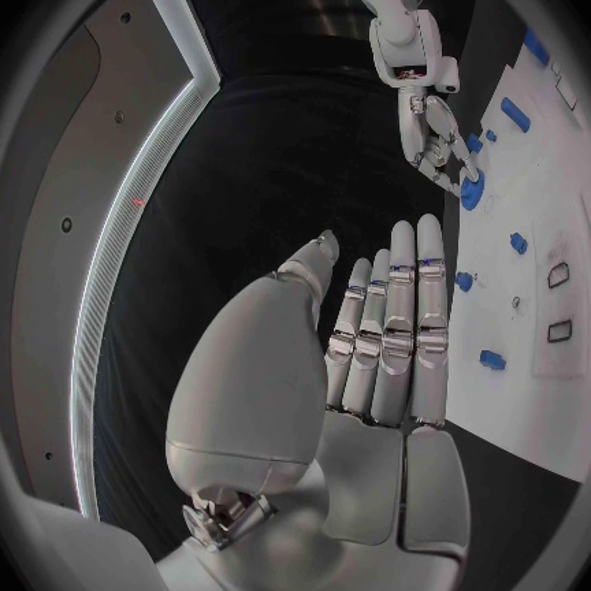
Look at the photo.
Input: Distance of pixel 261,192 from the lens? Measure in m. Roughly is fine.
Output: 0.72
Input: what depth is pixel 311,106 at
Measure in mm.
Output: 820
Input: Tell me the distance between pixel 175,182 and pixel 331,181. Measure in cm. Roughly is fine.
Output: 90
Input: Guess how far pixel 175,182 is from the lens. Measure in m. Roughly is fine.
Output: 0.90
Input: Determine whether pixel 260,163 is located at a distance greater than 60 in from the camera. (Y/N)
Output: N
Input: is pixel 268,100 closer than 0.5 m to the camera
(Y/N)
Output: N
